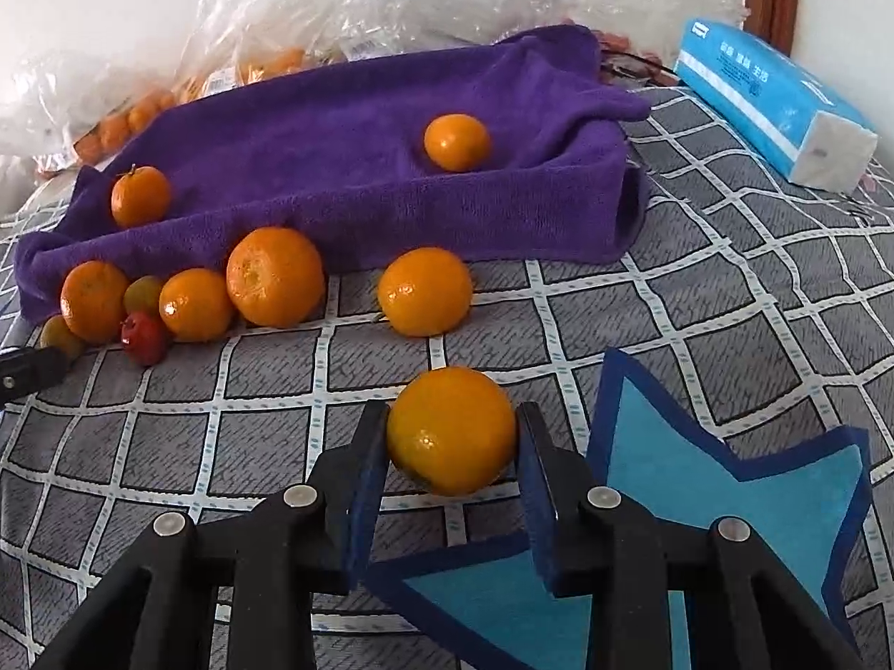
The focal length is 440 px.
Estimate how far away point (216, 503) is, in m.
0.117
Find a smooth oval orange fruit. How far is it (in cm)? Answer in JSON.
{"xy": [457, 143], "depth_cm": 21.0}
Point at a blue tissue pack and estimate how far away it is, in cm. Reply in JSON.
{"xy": [815, 139], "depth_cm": 17.5}
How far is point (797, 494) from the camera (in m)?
0.094
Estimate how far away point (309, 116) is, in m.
0.308
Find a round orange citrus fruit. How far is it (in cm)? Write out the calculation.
Pixel: (426, 288)
Opposite edges: (385, 315), (467, 268)
Size in pixels = sqrt((467 - 385)^2 + (315 - 268)^2) = 95 px
Real size: about 3.3 cm
Depth = focal length * real size / size in pixels = 440 * 3.3 / 95 = 15.3 cm
